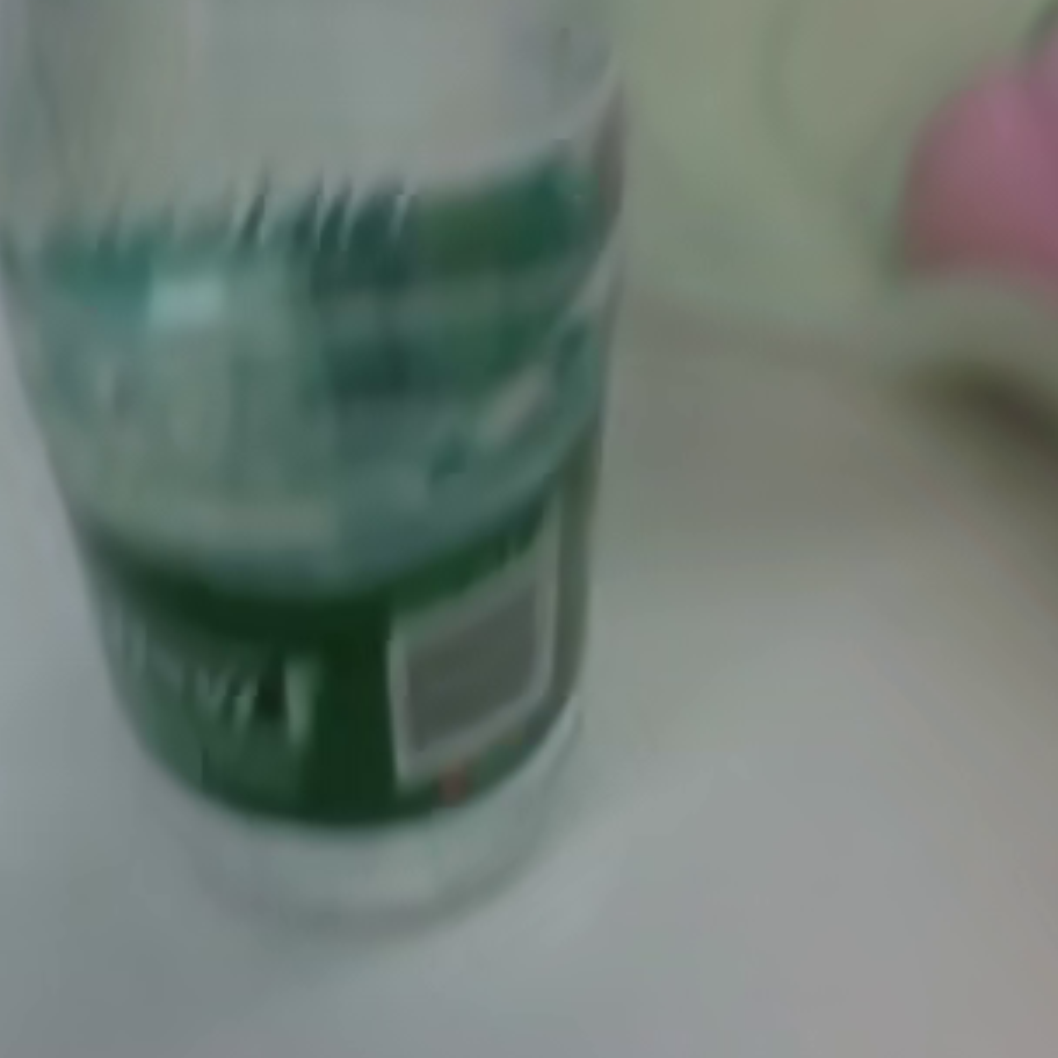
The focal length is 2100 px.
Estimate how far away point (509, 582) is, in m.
0.21
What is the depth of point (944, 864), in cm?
26.7
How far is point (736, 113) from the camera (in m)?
0.33
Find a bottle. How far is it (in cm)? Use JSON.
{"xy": [304, 85], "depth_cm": 17.1}
